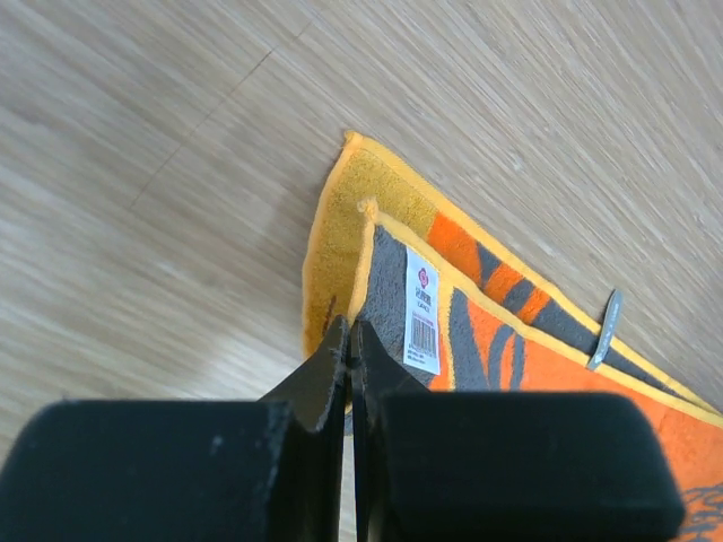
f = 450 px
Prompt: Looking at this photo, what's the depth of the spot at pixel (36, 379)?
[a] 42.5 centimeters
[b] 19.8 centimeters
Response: [b]

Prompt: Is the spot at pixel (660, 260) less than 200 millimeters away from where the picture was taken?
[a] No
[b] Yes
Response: [a]

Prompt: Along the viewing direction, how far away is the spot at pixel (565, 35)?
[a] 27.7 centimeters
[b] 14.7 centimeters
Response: [a]

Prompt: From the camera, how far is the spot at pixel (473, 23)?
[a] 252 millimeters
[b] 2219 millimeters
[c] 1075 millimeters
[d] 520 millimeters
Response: [a]

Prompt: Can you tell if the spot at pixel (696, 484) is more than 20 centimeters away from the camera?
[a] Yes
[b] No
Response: [a]

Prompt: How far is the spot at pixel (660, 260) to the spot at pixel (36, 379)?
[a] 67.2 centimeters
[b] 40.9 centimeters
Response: [b]

